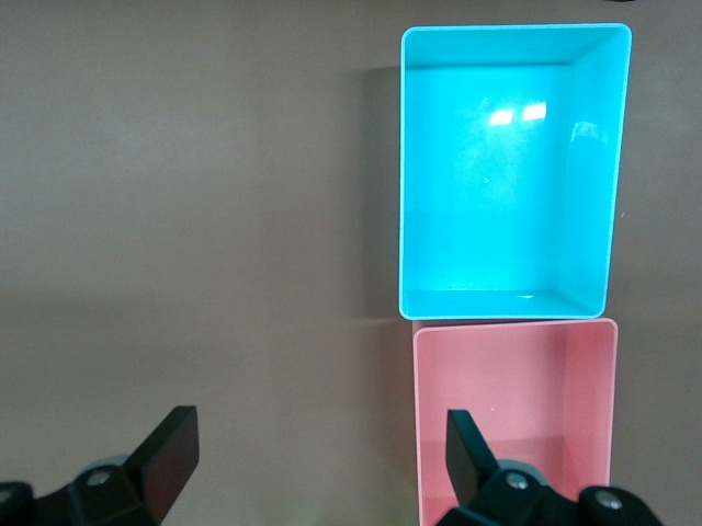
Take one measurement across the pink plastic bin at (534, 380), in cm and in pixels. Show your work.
True span ≈ 25.6 cm
Edges: (416, 426), (611, 418)
Apparent span = √((611 − 416)² + (426 − 418)²) = 195 px
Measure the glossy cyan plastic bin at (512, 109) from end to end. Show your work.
True span ≈ 32.2 cm
Edges: (514, 317), (515, 26)
Apparent span = √((515 − 514)² + (317 − 26)²) = 291 px
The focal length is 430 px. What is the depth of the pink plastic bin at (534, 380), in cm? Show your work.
Distance = focal length × true span / apparent span = 430 × 25.6 / 195 = 56.5 cm
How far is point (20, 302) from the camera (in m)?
0.610
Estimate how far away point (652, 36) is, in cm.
52.6
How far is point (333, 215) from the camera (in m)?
0.577
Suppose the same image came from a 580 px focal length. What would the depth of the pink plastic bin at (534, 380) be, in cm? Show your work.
Distance = focal length × true span / apparent span = 580 × 25.6 / 195 = 76.1 cm
